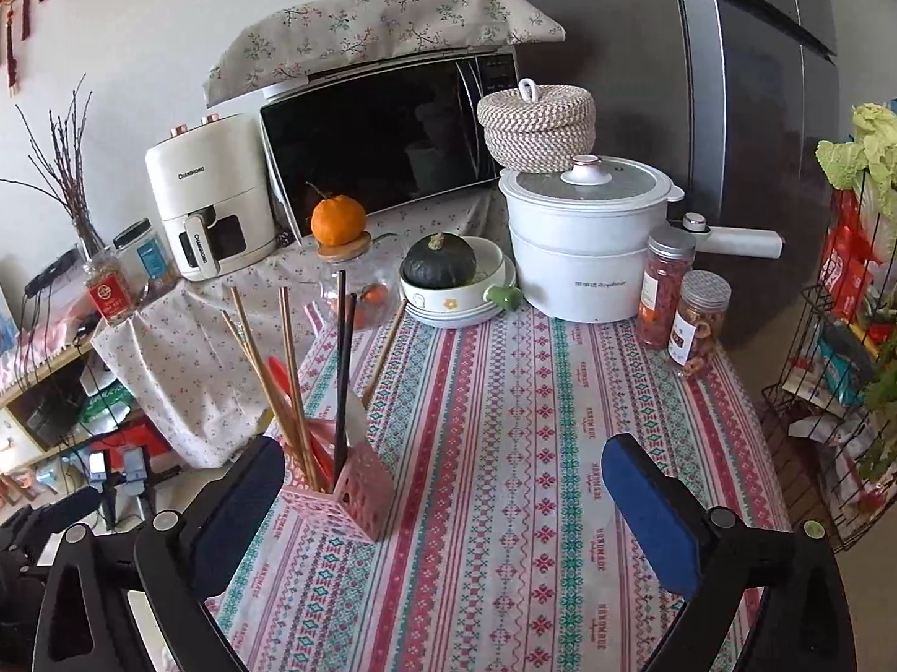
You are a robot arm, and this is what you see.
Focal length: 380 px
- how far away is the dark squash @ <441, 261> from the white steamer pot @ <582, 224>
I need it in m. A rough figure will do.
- Approximately 0.19 m.
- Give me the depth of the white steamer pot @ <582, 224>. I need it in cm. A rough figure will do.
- 39 cm, roughly.
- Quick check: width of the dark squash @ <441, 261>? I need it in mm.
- It measures about 98 mm.
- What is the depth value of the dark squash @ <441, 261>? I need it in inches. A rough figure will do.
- About 20 in.
